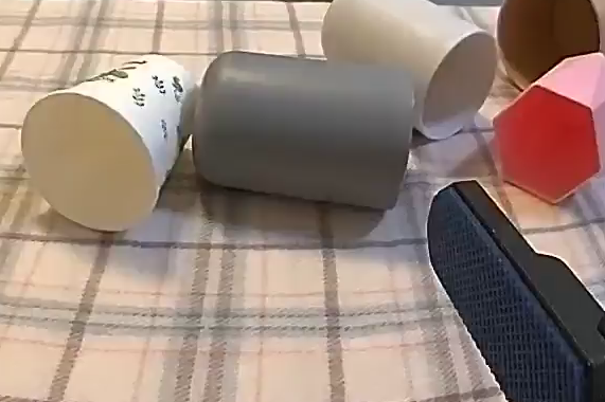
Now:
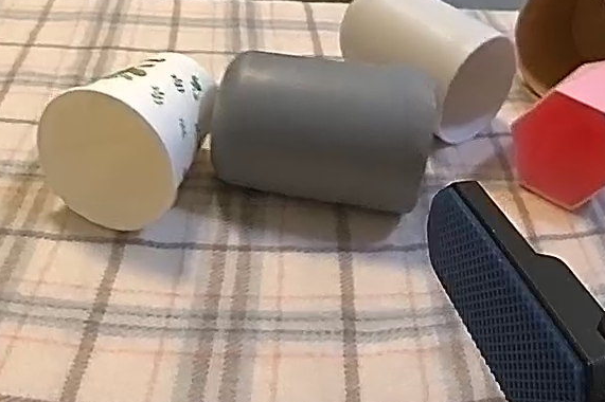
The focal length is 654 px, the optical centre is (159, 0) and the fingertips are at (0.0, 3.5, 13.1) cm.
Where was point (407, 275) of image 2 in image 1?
[390, 271]
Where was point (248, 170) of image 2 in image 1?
[230, 170]
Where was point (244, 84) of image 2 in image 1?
[224, 84]
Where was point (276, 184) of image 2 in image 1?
[258, 183]
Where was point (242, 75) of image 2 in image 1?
[222, 76]
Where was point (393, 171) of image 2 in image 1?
[375, 168]
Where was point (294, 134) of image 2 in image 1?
[273, 132]
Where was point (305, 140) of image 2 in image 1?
[285, 137]
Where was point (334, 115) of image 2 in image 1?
[315, 114]
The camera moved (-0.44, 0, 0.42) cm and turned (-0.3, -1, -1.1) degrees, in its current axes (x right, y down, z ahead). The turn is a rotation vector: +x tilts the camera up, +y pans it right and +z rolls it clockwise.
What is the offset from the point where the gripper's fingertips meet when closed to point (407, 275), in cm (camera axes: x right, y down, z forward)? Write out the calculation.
In image 1: (390, 271)
Lens distortion: too large to triangulate
Depth: about 26.3 cm
Right of the camera: about 11.3 cm
Down from the camera: about 12.6 cm
From the fingertips = (right, down, depth) - fingertips = (11.3, 12.6, 26.3) - (0.0, 3.5, 13.1) = (11.3, 9.1, 13.2) cm
Between the fingers? no
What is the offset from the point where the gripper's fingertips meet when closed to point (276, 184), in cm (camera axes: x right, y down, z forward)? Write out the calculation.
In image 1: (258, 183)
Lens distortion: too large to triangulate
Depth: about 29.9 cm
Right of the camera: about 5.5 cm
Down from the camera: about 8.8 cm
From the fingertips = (right, down, depth) - fingertips = (5.5, 8.8, 29.9) - (0.0, 3.5, 13.1) = (5.5, 5.3, 16.8) cm
Between the fingers? no
